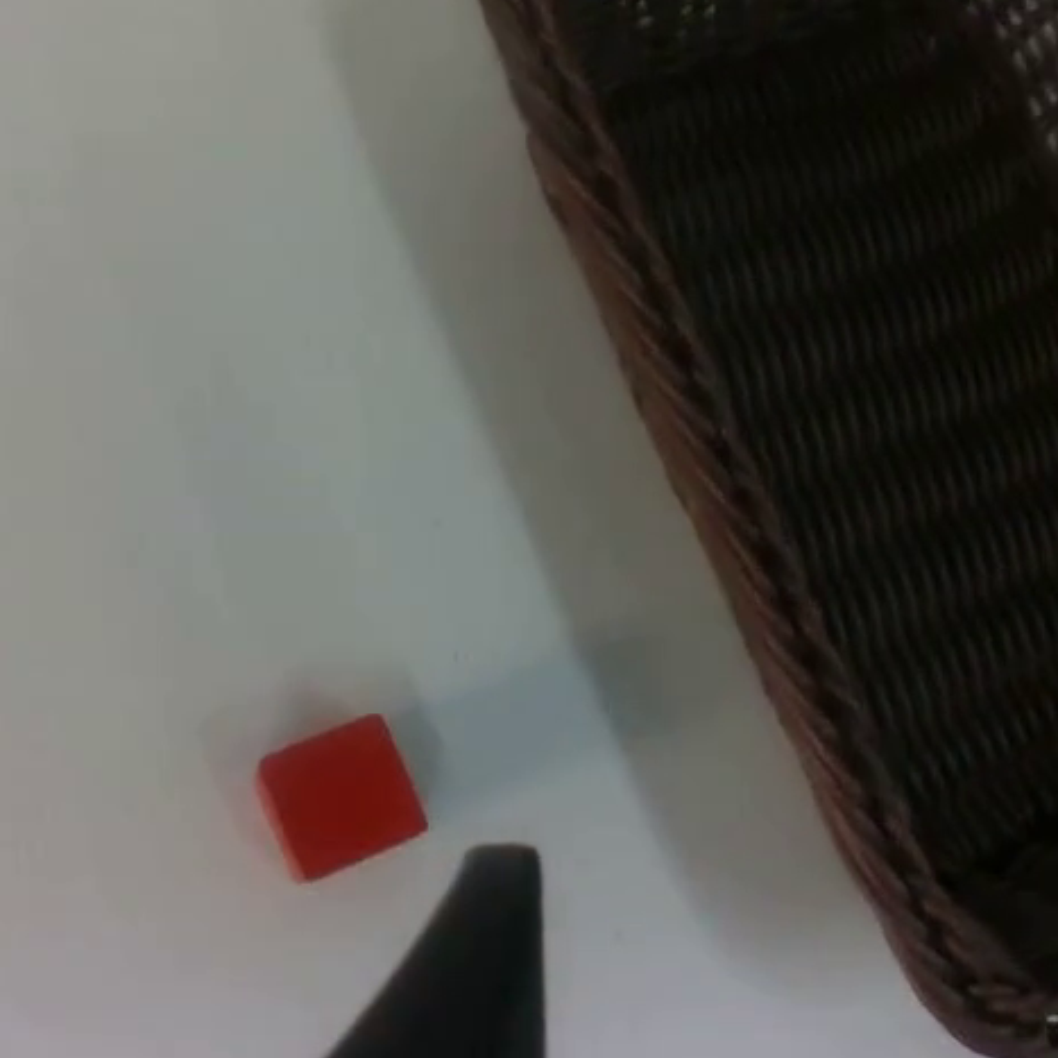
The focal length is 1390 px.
The red block is approximately 30 mm in width.
Comparing the red block and the basket weave, the more distant object is the basket weave.
